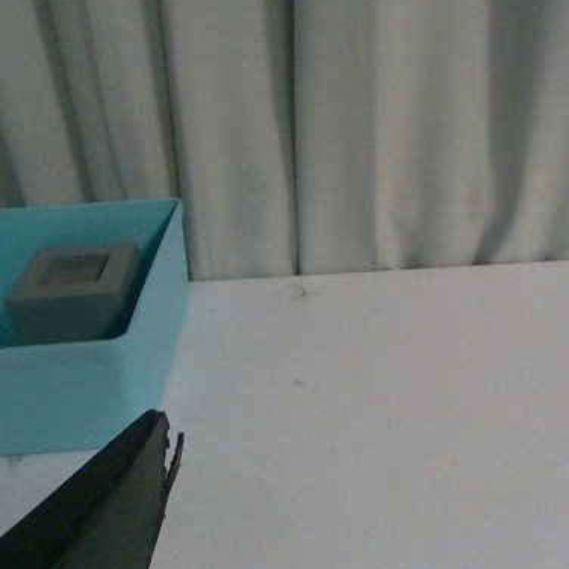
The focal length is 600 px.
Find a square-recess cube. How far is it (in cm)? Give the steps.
Pixel: (71, 294)
Opposite edges: (4, 298), (131, 289)
Size in pixels = √((131 − 4)² + (298 − 289)²) = 127 px
Real size ≈ 9.6 cm
Depth = focal length × real size / size in pixels = 600 × 9.6 / 127 = 45.4 cm
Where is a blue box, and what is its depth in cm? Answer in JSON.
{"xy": [27, 409], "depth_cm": 41.8}
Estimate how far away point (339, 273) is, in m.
0.661
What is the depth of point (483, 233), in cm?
66.5
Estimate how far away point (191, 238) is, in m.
0.617
